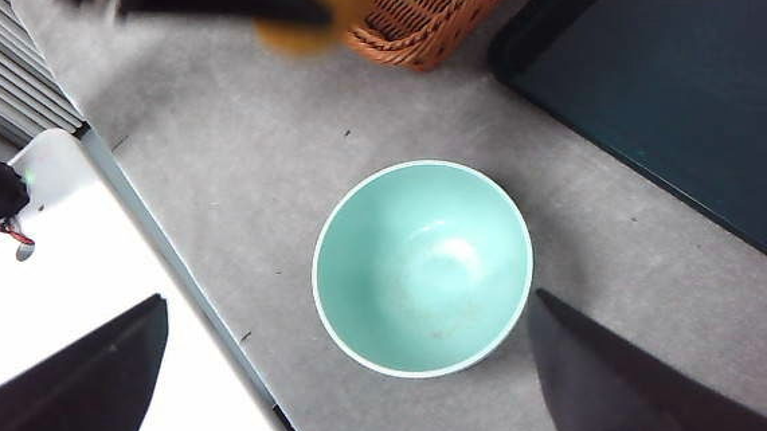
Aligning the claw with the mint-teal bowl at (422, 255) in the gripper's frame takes 5 cm to the right and 12 cm down.
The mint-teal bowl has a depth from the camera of 38 cm.
